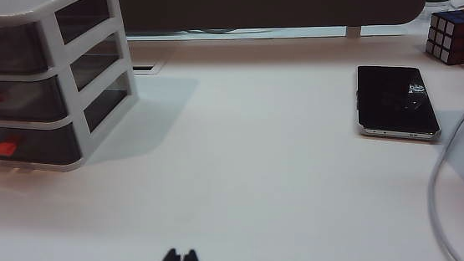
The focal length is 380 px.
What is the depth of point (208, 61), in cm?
59.8
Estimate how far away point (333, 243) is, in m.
0.278
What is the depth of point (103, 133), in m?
0.421
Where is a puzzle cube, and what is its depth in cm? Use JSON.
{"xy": [455, 36], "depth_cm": 48.4}
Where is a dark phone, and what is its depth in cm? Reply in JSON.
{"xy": [396, 101], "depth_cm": 42.3}
